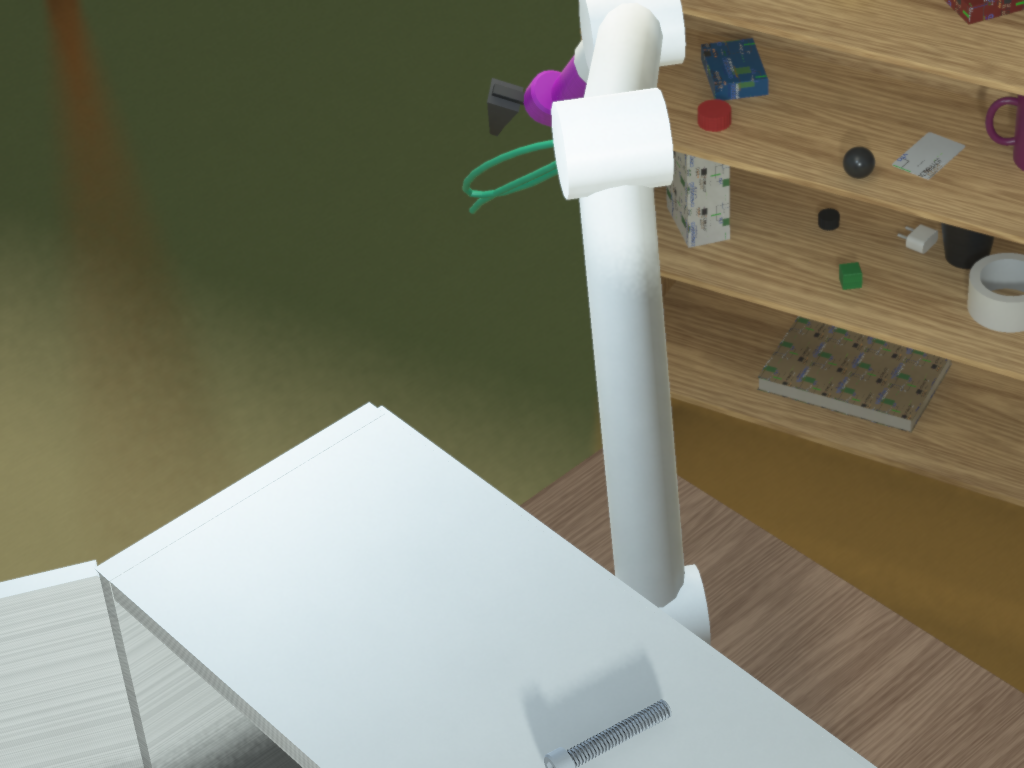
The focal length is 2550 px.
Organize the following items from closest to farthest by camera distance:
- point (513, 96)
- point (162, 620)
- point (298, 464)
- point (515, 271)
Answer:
point (162, 620) → point (298, 464) → point (513, 96) → point (515, 271)

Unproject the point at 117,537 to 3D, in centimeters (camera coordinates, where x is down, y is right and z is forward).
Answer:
(20.1, -51.6, 333.4)

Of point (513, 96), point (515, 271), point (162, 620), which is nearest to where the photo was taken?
point (162, 620)

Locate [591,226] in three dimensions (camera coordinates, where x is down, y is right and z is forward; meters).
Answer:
(-0.111, 0.056, 1.800)

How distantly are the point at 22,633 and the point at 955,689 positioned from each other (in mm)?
983

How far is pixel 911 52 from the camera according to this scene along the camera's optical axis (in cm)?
295.2

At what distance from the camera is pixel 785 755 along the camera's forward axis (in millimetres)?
1234

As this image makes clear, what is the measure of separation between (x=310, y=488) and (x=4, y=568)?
1987 mm

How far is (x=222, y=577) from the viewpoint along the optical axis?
53.21 inches

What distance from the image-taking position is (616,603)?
4.327 ft

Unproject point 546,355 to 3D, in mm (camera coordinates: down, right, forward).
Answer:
(-40, 48, 3563)

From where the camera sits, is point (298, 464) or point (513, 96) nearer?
point (298, 464)

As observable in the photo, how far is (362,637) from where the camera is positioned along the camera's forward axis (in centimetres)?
131.2

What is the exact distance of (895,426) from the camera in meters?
3.39

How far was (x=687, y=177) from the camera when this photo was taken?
3.30m

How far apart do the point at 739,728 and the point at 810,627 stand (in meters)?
0.94

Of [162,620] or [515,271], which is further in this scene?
[515,271]

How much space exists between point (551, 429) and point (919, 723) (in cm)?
140.2

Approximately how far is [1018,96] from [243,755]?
6.019 ft

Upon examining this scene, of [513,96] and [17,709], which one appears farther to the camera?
[513,96]

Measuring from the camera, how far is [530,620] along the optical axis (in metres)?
1.31

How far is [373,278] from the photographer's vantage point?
12.208 ft

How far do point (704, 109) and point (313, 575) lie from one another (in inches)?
76.89
